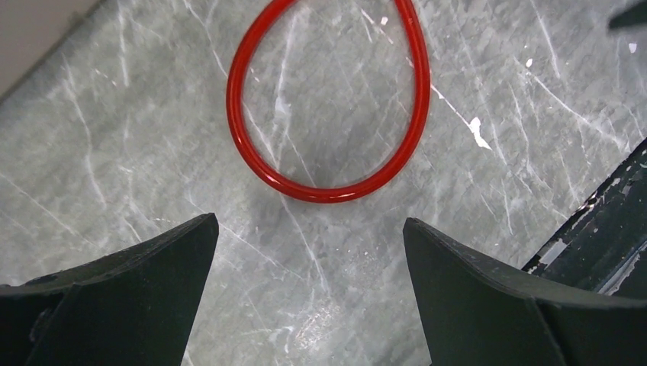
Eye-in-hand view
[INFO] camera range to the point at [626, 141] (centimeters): 32
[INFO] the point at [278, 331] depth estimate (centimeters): 29
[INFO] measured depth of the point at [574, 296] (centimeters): 7
